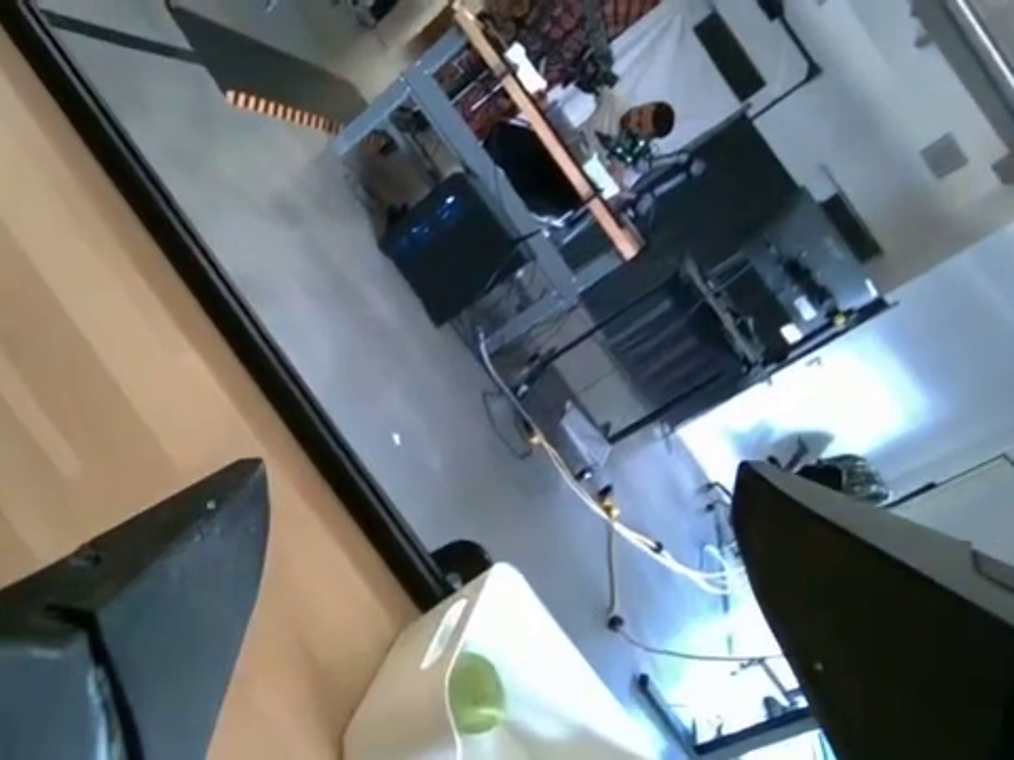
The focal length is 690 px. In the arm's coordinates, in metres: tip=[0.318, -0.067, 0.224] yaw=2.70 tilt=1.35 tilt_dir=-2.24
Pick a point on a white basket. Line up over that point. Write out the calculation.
White basket: at (567, 725)
Spot straight below the gripper: below the picture
Error right in the picture ≈ 0.311 m
Error up in the picture ≈ 0.136 m
Picture right, in the arm's axes = (cos(yaw), sin(yaw)) = (cos(2.70), sin(2.70)) = (-0.904, 0.427)
Picture up, in the arm's axes = (-sin(yaw), cos(yaw)) = (-0.427, -0.904)
Move = error right × picture right + error up × picture up = 0.311 × (-0.904, 0.427) + 0.136 × (-0.427, -0.904) = (-0.339, 0.010) m
Goal = tip + move = (0.318, -0.067) + (-0.339, 0.010) = (-0.021, -0.057) m
Distance to move = √((-0.339)² + 0.010²) = 0.339 m
Lined up before moving (within 0.02 m)? 0.339 ≥ 0.02, so no
